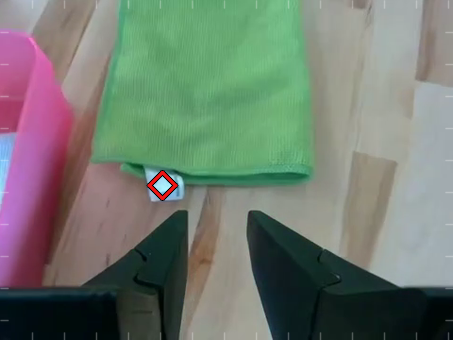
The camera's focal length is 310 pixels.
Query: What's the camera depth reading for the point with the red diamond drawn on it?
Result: 207 mm.
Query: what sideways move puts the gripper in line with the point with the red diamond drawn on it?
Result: Left 32 mm.
